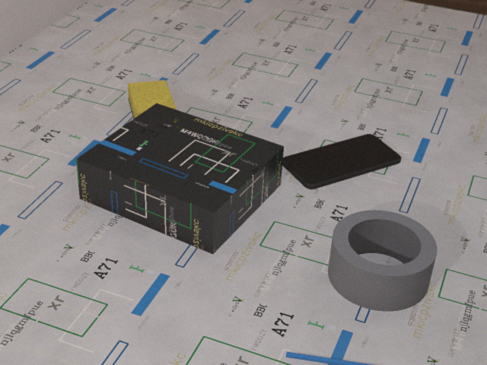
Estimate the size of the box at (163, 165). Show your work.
Actual size ≈ 20.3 cm
Endpoints: (103, 140), (260, 205)
Size in the image = √((260 - 103)² + (205 - 140)²) = 170 px
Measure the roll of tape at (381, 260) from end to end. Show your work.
Actual size ≈ 10.4 cm
Endpoints: (330, 252), (432, 269)
Size in the image = √((432 - 330)² + (269 - 252)²) = 103 px
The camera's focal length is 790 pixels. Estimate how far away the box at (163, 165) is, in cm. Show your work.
Distance from the camera = focal length · actual size / size in the image = 790 · 20.3 / 170 = 94.3 cm
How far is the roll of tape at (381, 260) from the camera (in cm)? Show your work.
Distance from the camera = focal length · actual size / size in the image = 790 · 10.4 / 103 = 79.8 cm
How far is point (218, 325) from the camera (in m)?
0.774
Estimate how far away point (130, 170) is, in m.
0.886
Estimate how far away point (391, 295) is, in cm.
78.8
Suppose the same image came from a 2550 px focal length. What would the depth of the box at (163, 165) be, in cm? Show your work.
Distance from the camera = focal length · actual size / size in the image = 2550 · 20.3 / 170 = 304.5 cm
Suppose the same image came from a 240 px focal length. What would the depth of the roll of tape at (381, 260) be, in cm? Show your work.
Distance from the camera = focal length · actual size / size in the image = 240 · 10.4 / 103 = 24.2 cm
